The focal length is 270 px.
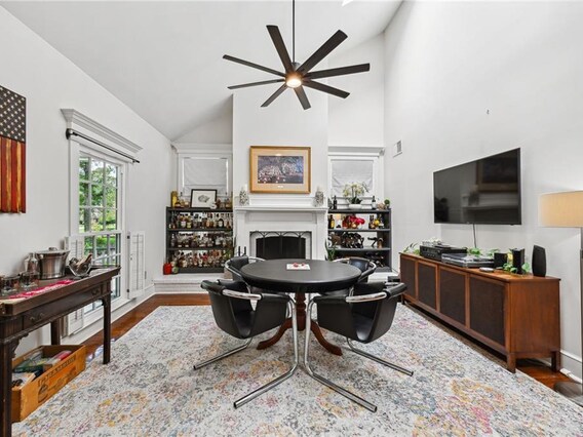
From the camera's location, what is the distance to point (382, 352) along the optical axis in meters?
2.45

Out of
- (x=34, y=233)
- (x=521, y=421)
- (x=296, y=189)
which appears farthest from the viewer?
(x=296, y=189)

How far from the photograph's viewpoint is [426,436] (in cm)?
151

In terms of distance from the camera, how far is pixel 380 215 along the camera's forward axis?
211 inches

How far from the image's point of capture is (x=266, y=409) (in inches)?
65.8

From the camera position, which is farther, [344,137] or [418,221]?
[344,137]

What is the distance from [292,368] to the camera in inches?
80.4

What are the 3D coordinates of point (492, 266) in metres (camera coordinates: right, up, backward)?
(1.85, -0.44, -2.64)

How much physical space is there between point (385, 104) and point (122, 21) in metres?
4.55

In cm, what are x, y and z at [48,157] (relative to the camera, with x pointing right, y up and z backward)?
(-200, 50, -217)

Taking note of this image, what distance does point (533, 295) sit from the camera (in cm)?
222

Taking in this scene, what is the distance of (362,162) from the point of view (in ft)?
18.0

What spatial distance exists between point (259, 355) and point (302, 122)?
3.77 metres

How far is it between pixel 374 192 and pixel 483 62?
9.04 feet

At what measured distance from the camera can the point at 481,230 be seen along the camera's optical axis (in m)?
3.15

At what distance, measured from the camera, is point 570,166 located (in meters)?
2.21

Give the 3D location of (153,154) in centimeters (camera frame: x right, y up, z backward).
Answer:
(-218, 101, -422)

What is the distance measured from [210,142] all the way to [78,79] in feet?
8.89

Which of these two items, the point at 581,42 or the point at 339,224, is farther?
the point at 339,224

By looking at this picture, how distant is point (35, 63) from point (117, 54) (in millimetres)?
778

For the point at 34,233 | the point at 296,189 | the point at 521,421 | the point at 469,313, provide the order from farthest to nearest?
the point at 296,189, the point at 469,313, the point at 34,233, the point at 521,421

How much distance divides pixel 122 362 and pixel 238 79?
3.89 meters
